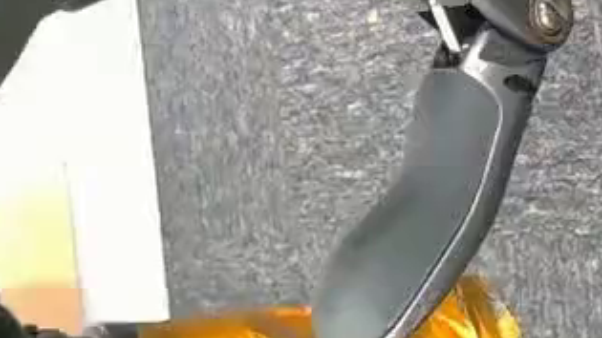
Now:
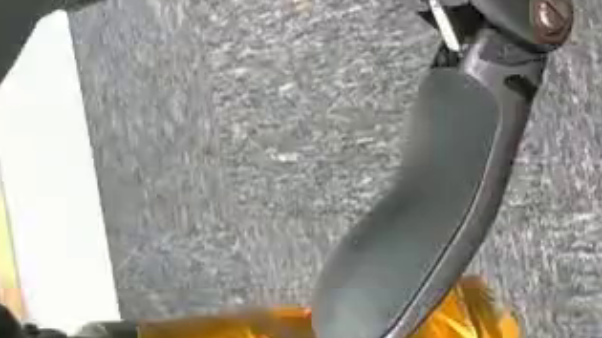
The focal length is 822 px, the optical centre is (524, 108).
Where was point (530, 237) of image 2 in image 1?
[595, 266]
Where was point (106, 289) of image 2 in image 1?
[158, 293]
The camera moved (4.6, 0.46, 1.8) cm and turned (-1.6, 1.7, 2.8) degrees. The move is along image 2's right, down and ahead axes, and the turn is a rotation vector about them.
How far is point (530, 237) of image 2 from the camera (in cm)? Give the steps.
Same point in image 1: (595, 266)
Lens distortion: small
Corrected for the turn = (595, 266) rotated by (1.6, -1.7, -2.8) degrees = (577, 239)
Parallax in x = 577 - 530 = 47 px
Pixels from centre = 577 - 524 = 53 px
Depth = (focal length * move right - pixels from centre * move ahead) / parallax = (822 * 4.6 - 53 * 1.8) / 47 = (3781.2 - 95.4) / 47 = 3685.8 / 47 = 78.4 cm
